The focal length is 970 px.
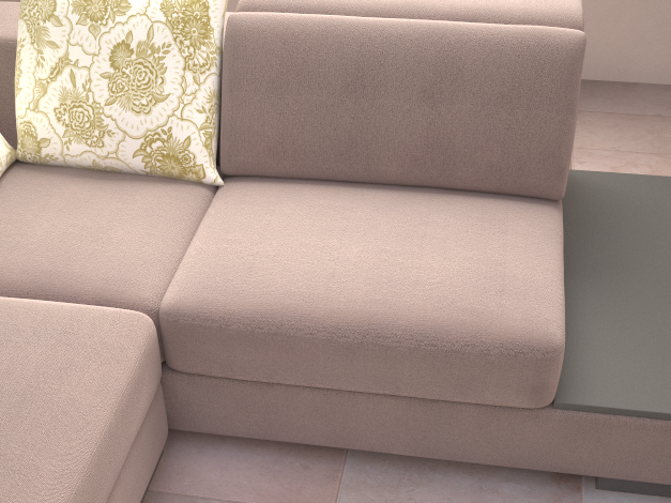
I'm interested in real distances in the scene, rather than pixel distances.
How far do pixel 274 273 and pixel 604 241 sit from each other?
87 centimetres

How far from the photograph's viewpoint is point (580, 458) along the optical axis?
6.30ft

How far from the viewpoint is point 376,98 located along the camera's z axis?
2.23 metres

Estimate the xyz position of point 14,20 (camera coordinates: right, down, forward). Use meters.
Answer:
(-0.80, -0.56, 2.57)

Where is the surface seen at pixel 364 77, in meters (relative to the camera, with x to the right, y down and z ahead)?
(0.06, -0.37, 2.23)

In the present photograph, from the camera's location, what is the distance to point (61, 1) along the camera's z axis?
230 centimetres

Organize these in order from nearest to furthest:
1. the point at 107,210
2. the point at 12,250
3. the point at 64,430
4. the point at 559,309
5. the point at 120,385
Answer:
the point at 64,430
the point at 120,385
the point at 559,309
the point at 12,250
the point at 107,210

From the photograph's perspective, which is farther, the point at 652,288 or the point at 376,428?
the point at 652,288

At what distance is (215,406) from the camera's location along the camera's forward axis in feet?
6.56

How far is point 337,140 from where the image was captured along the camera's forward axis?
88.6 inches

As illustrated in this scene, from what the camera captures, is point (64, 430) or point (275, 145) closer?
point (64, 430)

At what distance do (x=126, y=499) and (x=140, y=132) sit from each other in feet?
2.85

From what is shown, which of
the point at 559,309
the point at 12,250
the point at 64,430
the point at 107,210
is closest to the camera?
the point at 64,430

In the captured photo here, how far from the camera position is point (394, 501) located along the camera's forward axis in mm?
1956

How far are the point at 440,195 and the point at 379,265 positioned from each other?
0.33 m

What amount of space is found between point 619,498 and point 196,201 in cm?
112

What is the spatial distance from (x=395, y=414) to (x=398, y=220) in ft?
1.41

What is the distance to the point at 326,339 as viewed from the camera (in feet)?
6.09

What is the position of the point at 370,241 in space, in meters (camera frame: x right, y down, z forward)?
(0.07, -0.02, 2.06)

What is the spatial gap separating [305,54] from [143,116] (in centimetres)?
38

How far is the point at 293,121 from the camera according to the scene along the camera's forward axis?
89.0 inches

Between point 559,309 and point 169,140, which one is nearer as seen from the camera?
point 559,309

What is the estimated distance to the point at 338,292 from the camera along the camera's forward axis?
1.91 m
